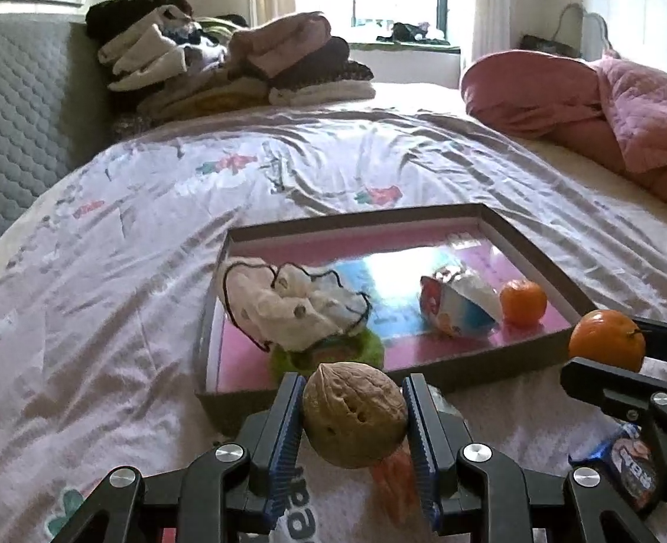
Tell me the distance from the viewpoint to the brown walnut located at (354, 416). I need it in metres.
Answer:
around 0.095 m
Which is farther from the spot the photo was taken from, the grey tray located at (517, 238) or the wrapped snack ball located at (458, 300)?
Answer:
the grey tray
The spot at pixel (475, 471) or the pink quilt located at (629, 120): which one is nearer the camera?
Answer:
the spot at pixel (475, 471)
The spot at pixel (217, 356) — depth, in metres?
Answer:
around 0.257 m
